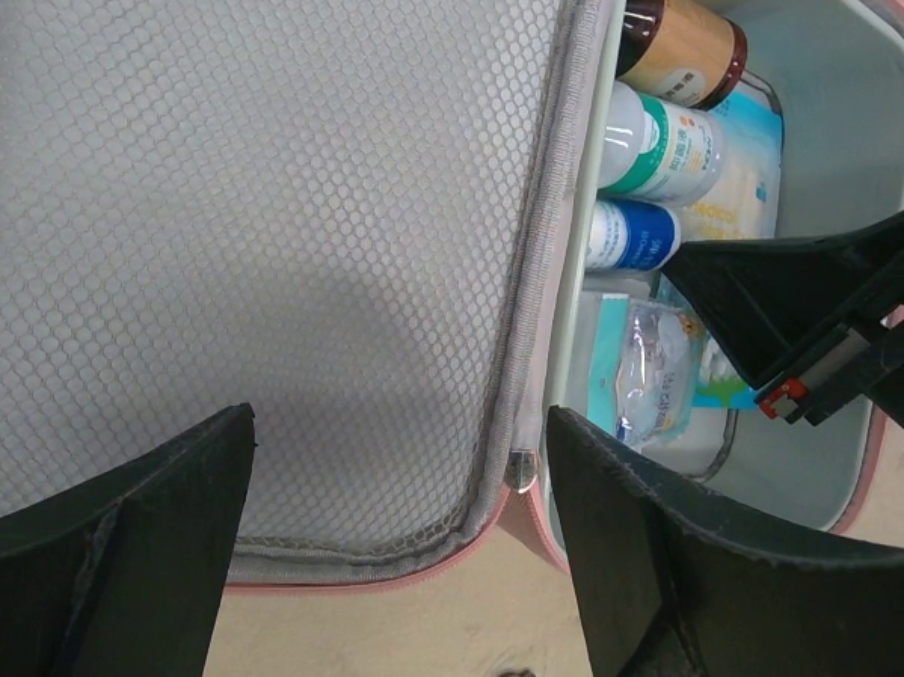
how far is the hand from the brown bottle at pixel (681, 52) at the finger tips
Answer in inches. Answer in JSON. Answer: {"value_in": 8.0}
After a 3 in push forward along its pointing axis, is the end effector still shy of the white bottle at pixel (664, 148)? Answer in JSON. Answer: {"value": true}
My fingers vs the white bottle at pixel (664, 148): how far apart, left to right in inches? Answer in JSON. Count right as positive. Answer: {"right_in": 4.2}
